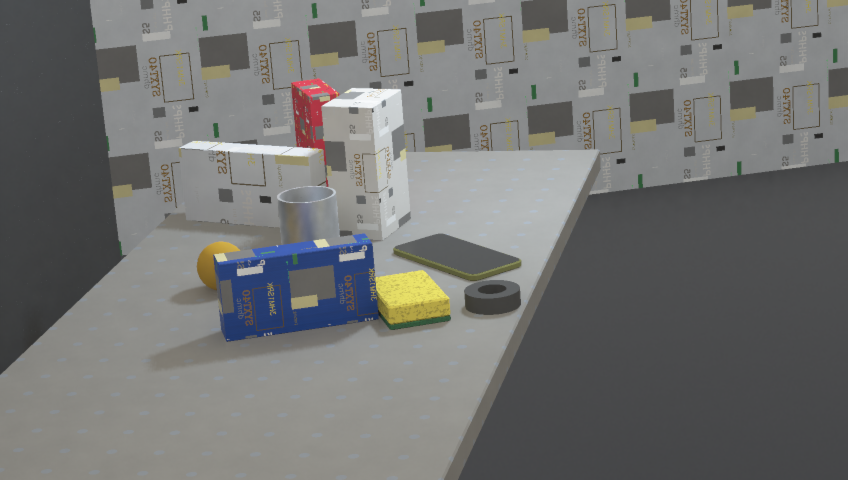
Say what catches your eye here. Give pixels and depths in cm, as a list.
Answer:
- box [296, 287]: 229.8 cm

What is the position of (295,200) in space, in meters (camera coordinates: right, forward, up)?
(-0.154, 2.554, 0.047)

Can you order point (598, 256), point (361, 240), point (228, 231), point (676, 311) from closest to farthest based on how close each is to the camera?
point (361, 240) < point (228, 231) < point (676, 311) < point (598, 256)

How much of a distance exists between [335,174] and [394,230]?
0.345ft

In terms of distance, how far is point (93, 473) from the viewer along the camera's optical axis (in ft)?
6.503

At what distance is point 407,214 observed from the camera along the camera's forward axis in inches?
105.08

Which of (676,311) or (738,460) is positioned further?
(676,311)

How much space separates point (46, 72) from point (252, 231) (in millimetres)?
413

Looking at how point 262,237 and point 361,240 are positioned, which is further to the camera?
point 262,237

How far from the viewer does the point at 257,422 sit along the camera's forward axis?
6.800 ft

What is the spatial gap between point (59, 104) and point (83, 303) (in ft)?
1.768

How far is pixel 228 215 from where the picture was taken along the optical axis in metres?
2.713

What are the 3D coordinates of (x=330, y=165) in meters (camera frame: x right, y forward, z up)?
(-0.114, 2.597, 0.091)

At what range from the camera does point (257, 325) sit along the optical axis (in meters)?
2.300

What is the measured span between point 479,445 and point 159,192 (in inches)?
64.75

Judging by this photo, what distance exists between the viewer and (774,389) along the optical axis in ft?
14.335

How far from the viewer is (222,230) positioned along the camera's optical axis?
8.831 ft

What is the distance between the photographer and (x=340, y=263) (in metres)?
2.302
